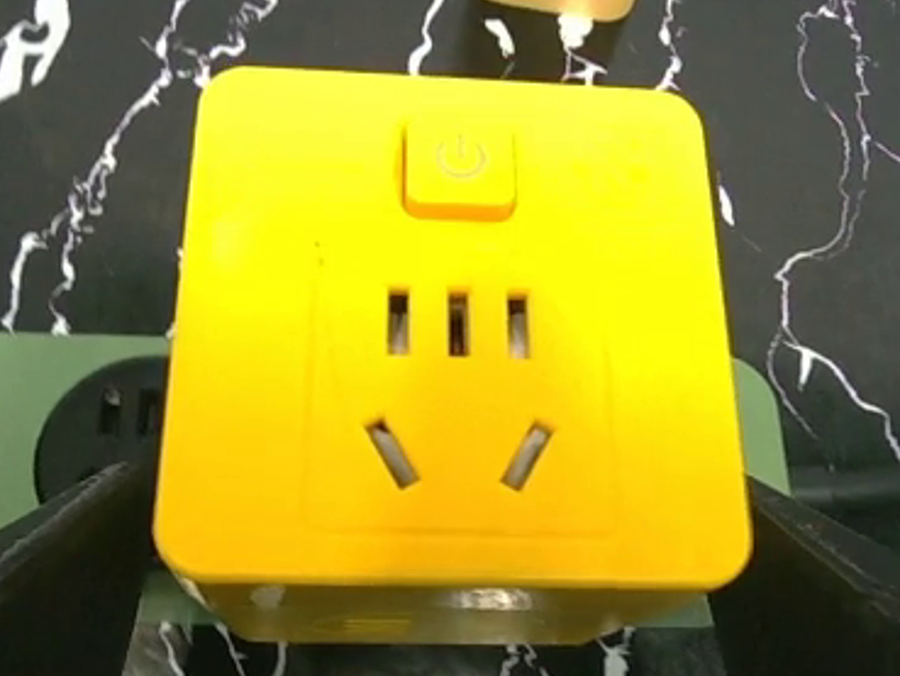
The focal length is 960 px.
Operator: If the arm carries something sideways from the yellow adapter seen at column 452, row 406 to the green power strip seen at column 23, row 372, which direction does it move across the picture, right or left?
Robot: Left
Operator: If a function returns true when its first argument is nearer the camera, does `check(the yellow adapter, the green power strip)` return true?
Robot: Yes
Operator: If a second camera were placed far out along the first camera's view direction, facing back at it, which object would it see as more distant, the yellow adapter or the green power strip?
Robot: The yellow adapter
Operator: Would nudging the camera leftward bring the green power strip closer to the middle of the view?
Robot: Yes
